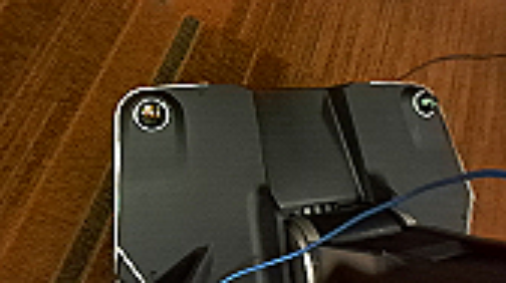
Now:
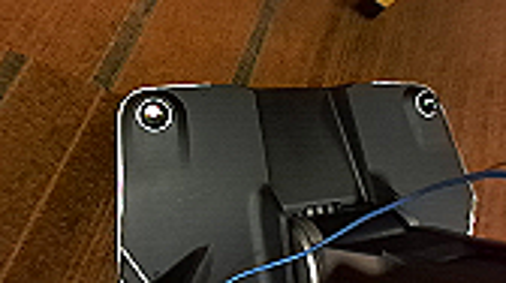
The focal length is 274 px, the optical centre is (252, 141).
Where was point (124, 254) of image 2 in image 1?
[121, 254]
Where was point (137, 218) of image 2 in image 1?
[134, 218]
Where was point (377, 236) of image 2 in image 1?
[374, 234]
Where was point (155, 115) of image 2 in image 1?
[152, 115]
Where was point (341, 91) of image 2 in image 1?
[338, 91]
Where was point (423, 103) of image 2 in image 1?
[421, 103]
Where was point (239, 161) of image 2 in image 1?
[236, 161]
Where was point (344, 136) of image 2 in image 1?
[341, 134]
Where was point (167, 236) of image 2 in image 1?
[164, 236]
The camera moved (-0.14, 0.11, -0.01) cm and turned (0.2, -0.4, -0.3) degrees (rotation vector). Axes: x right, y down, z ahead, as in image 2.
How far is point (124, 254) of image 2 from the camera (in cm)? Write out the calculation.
In image 1: (121, 254)
Lens distortion: small
Corrected for the turn = (121, 254) rotated by (-0.2, 0.4, 0.3) degrees = (123, 254)
Disparity in x = 123 - 124 = -1 px, too small to triangulate
Depth by eye ≈ 37.8 cm
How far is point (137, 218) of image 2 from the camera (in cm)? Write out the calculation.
In image 1: (134, 218)
Lens distortion: small
Corrected for the turn = (134, 218) rotated by (-0.2, 0.4, 0.3) degrees = (136, 218)
Disparity in x = 136 - 137 = -1 px, too small to triangulate
Depth by eye ≈ 39.4 cm
